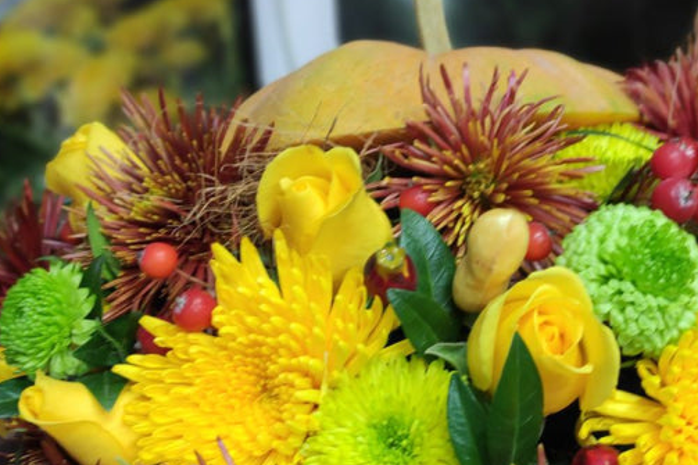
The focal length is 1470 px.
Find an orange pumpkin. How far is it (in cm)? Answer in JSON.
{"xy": [396, 70], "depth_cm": 60.1}
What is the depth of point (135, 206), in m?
0.569
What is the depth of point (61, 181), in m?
0.613
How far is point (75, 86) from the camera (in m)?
1.246
